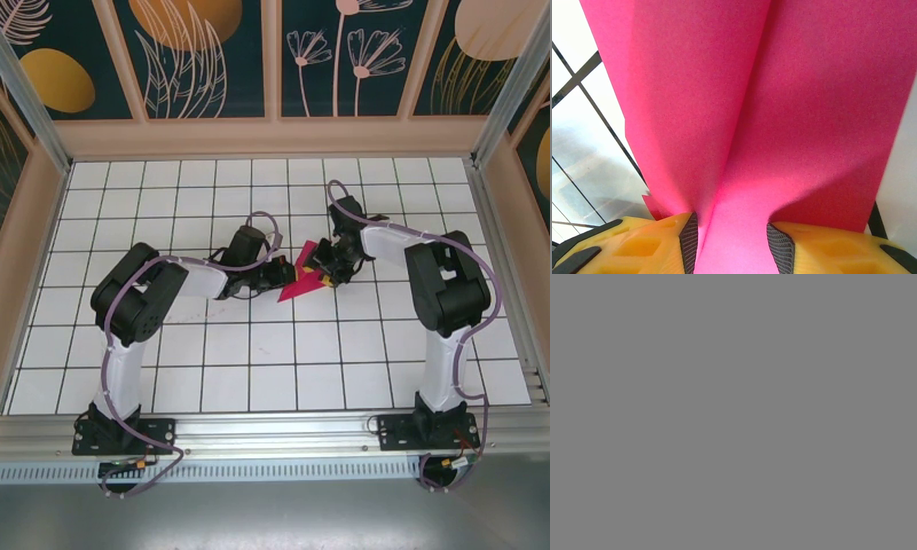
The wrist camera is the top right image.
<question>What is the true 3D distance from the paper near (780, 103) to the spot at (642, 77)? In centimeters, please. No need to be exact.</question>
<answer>~5 centimeters</answer>
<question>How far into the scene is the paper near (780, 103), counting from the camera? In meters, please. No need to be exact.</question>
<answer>~0.06 meters</answer>
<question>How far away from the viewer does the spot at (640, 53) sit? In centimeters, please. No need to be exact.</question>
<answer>~7 centimeters</answer>
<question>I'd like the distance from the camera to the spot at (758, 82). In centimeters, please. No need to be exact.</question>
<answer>~6 centimeters</answer>
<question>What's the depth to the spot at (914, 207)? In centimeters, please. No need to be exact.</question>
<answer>~6 centimeters</answer>
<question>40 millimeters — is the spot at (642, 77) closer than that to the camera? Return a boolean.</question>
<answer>false</answer>
